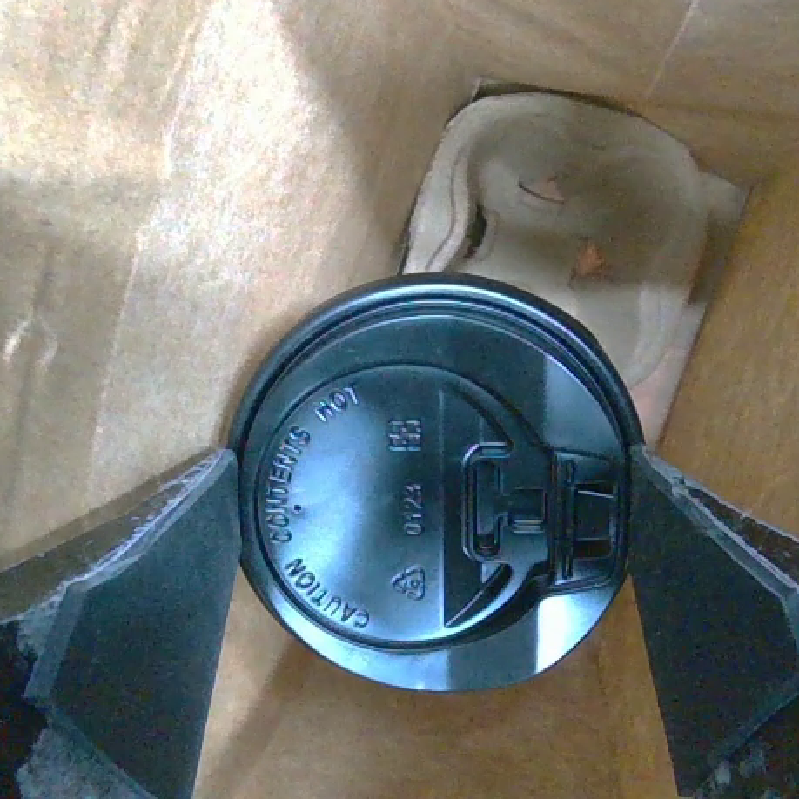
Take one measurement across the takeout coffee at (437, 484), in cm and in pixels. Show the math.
Physical size ≈ 7.9 cm
Opposite edges: (437, 275), (437, 690)
Size in pixels = 690 - 275 = 415 px
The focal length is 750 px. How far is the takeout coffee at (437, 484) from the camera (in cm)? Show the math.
Distance = focal length · physical size / size in pixels = 750 · 7.9 / 415 = 14.3 cm
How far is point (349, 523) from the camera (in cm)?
14.3
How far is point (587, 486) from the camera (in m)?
0.141
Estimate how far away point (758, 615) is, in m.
0.081
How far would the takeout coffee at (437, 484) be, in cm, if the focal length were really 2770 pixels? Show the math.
Distance = focal length · physical size / size in pixels = 2770 · 7.9 / 415 = 52.7 cm
